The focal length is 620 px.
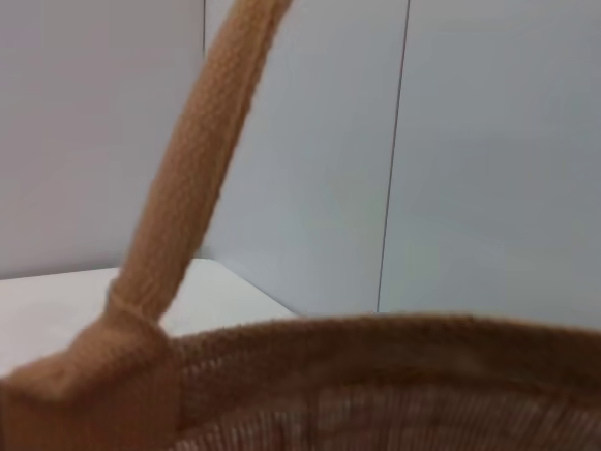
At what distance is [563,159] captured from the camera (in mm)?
397

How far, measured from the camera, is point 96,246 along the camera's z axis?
859 mm

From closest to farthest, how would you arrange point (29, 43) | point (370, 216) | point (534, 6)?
point (534, 6) → point (370, 216) → point (29, 43)

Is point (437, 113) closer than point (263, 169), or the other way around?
point (437, 113)

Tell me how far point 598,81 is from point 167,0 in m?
0.621

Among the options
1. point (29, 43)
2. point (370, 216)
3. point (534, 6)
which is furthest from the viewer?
point (29, 43)

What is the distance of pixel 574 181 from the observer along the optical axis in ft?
1.279

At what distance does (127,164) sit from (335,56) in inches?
14.53

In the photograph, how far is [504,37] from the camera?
1.430 ft

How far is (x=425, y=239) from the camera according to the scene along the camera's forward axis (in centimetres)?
52.5

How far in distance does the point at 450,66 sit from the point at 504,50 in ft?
0.179

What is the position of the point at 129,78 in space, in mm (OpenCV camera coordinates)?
(-223, -193, 833)

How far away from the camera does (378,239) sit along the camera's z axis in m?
0.586

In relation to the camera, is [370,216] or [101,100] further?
[101,100]

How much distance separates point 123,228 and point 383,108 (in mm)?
460

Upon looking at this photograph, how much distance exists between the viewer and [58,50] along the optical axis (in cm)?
77.5

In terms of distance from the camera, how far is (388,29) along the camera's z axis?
549 millimetres

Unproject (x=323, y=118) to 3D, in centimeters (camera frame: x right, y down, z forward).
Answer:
(2.3, -11.0, 64.5)

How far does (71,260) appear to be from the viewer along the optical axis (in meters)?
0.844

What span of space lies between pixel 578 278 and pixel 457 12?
8.58 inches

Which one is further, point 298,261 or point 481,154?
point 298,261

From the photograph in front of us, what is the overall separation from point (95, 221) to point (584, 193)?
64.7cm

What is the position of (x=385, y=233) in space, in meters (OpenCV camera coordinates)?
(0.079, 0.007, 0.577)
